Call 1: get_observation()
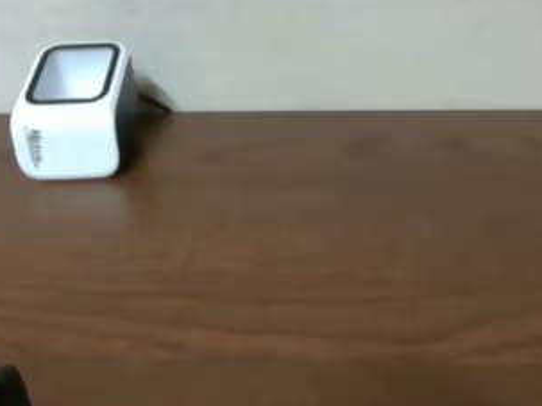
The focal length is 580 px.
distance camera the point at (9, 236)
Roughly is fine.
446 mm.
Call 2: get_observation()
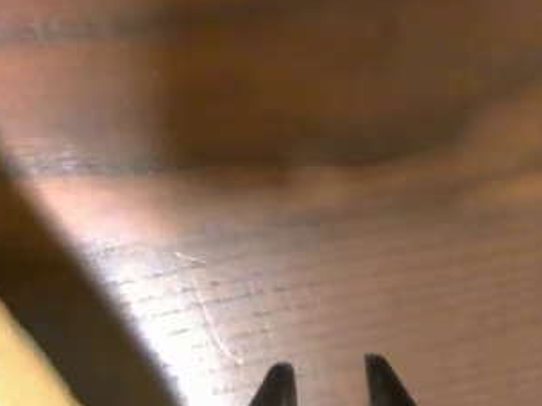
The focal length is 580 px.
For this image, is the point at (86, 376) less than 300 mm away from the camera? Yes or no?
Yes.
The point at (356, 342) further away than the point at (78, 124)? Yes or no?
Yes.
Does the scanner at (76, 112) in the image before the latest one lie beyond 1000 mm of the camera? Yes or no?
No.
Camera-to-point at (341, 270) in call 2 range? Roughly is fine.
141 mm.
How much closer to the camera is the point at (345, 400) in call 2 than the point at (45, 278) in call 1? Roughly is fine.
252 mm.
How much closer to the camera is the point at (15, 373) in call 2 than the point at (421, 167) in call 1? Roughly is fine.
364 mm.
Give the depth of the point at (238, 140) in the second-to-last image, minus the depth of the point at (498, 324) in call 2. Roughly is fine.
409 mm.
